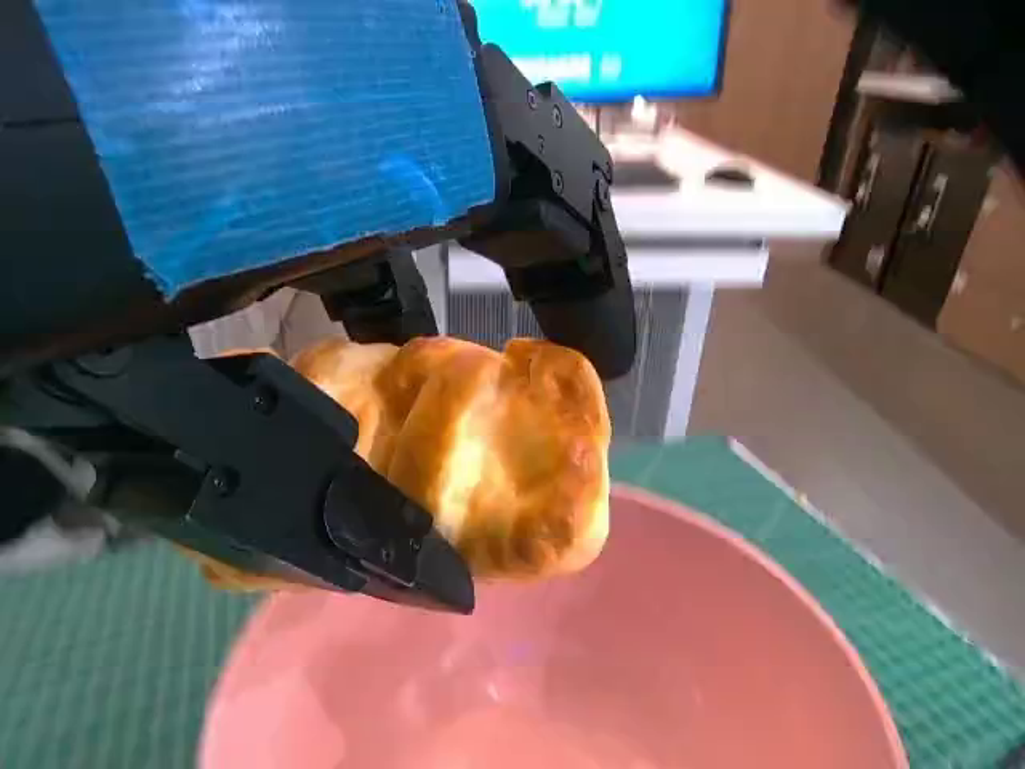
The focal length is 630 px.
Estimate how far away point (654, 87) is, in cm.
110.7
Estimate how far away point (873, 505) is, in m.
1.626
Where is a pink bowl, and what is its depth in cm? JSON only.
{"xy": [681, 656], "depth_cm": 24.9}
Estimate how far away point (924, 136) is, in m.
2.630
